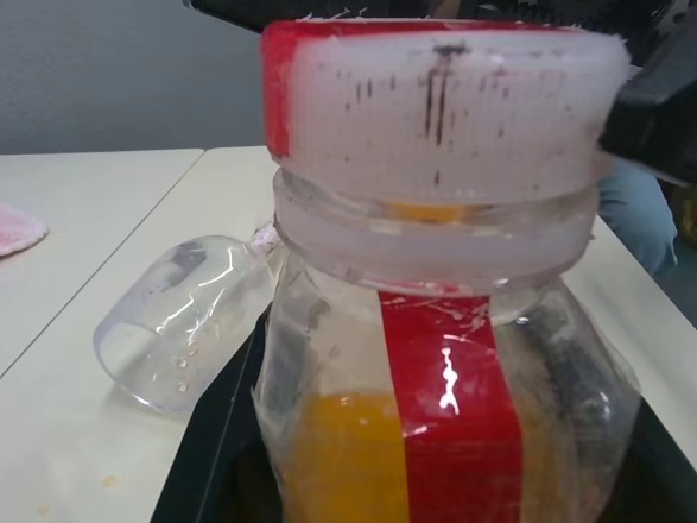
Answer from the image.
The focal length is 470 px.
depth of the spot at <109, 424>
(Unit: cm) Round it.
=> 24 cm
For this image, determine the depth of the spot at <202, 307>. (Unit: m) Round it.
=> 0.25 m
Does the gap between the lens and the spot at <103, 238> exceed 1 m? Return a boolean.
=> false
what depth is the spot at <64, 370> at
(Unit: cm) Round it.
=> 27 cm
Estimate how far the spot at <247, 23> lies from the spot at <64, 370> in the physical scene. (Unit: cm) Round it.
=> 26 cm
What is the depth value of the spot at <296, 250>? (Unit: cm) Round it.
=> 6 cm
